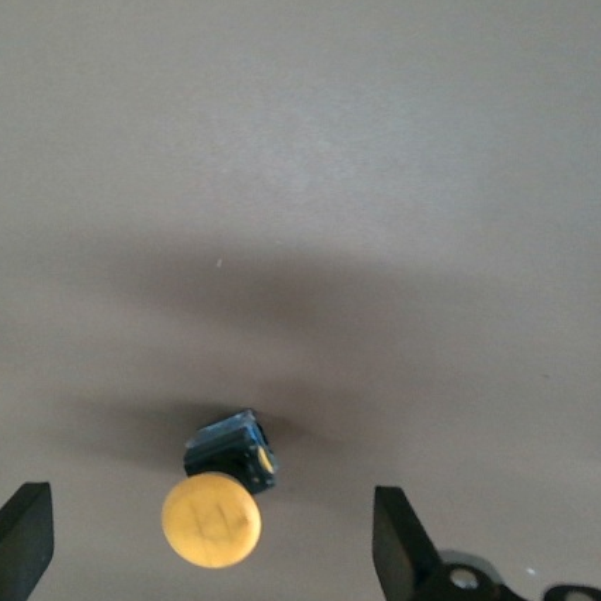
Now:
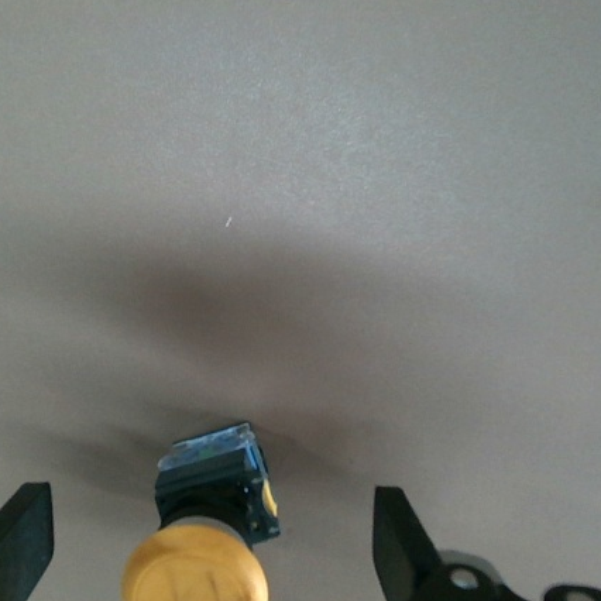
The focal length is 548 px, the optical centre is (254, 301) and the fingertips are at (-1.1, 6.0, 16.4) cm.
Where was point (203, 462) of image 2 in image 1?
[216, 439]
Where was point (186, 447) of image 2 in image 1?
[206, 431]
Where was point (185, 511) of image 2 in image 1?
[203, 469]
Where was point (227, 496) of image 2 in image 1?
[232, 458]
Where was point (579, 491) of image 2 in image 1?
[519, 444]
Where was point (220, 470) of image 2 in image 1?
[227, 443]
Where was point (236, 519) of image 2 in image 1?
[238, 473]
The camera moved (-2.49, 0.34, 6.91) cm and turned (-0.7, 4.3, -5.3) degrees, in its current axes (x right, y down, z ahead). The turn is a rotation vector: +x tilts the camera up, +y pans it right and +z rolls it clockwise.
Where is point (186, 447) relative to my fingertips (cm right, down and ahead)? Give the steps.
Same point in image 1: (206, 431)
Lens distortion: small
With the camera's turn undone = (206, 431) rotated by (0.7, -4.3, 5.3) degrees = (153, 418)
Disparity in x = 153 − 186 = -33 px
Pixels from centre = 153 − 254 = -101 px
Depth = (focal length × move right − pixels from centre × move ahead) ÷ disparity = (548 × (-2.49) − (-101) × 6.91) ÷ (-33) = (-1364.52 − (-697.91)) ÷ (-33) = -666.61 ÷ (-33) = 20.2 cm
Right of the camera = (x − centre x) × depth ÷ focal length = (186 − 254) × 20.2 ÷ 548 = -2.5 cm
Down from the camera = (y − centre y) × depth ÷ focal length = (447 − 301) × 20.2 ÷ 548 = 5.4 cm
Offset = (right, down, depth) − fingertips = (-2.5, 5.4, 20.2) − (-1.1, 6.0, 16.4) = (-1.4, -0.6, 3.8) cm
If I closed now, would that point be between the fingertips? no
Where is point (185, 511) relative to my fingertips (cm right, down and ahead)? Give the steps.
Same point in image 1: (203, 469)
Lens distortion: small
With the camera's turn undone = (203, 469) rotated by (0.7, -4.3, 5.3) degrees = (146, 456)
Disparity in y = 456 − 511 = -55 px
Pixels from centre = 456 − 301 = 155 px
Depth = (focal length × move down − pixels from centre × move ahead) ÷ disparity = (548 × 0.34 − 155 × 6.91) ÷ (-55) = (186.32 − 1071.05) ÷ (-55) = -884.73 ÷ (-55) = 16.1 cm
Right of the camera = (x − centre x) × depth ÷ focal length = (185 − 254) × 16.1 ÷ 548 = -2.0 cm
Down from the camera = (y − centre y) × depth ÷ focal length = (511 − 301) × 16.1 ÷ 548 = 6.2 cm
Offset = (right, down, depth) − fingertips = (-2.0, 6.2, 16.1) − (-1.1, 6.0, 16.4) = (-0.9, 0.2, -0.3) cm
If I closed now, would that point be between the fingertips? yes
